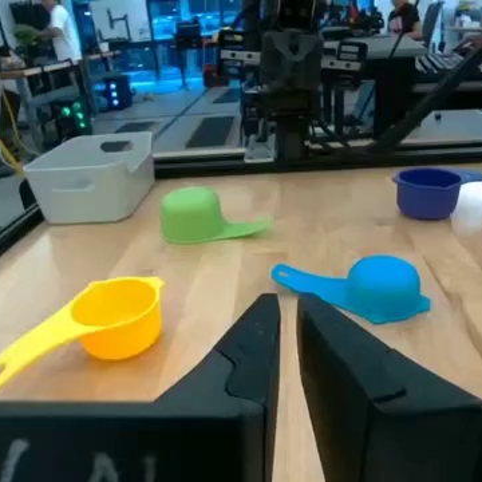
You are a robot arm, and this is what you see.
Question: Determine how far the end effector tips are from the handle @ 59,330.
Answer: 25.9 cm.

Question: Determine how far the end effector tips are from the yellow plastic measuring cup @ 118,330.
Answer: 23.6 cm.

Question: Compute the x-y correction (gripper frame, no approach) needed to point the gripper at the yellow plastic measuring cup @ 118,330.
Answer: Left: 10.6 cm, down: 11.1 cm.

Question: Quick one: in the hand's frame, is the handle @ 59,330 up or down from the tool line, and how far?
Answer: Down: 11.1 cm.

